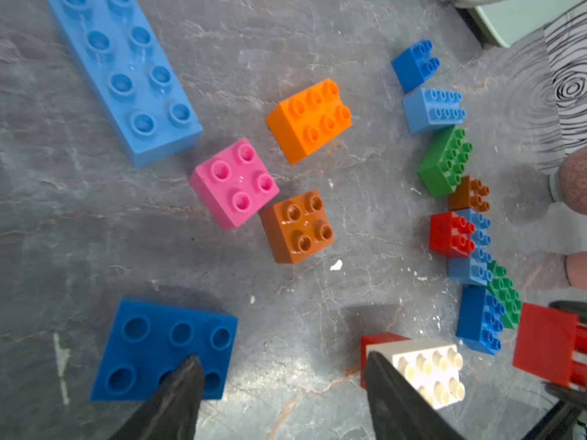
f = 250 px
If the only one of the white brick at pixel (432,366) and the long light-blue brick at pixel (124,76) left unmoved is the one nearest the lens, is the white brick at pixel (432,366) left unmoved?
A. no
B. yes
A.
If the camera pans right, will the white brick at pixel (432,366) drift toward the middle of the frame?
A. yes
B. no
A.
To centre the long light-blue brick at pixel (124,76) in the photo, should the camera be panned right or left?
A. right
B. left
B.
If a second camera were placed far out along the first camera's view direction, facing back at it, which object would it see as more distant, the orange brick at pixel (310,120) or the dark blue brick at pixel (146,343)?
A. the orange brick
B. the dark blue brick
B.
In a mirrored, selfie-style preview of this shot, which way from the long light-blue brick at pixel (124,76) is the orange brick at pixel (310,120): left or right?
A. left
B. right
A.
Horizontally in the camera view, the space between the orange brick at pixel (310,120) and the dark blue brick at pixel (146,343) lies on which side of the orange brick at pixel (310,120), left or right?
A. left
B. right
A.
